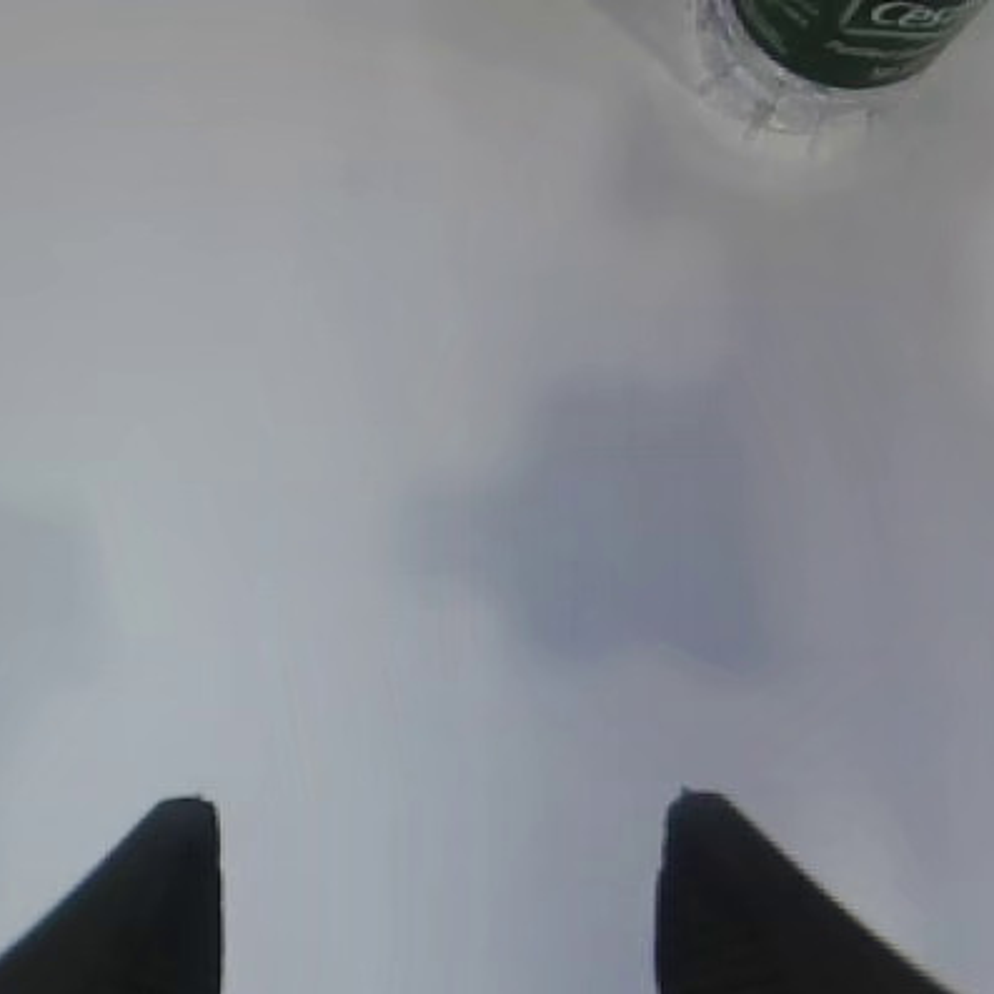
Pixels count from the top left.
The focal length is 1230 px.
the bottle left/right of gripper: right
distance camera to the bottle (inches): 11.1
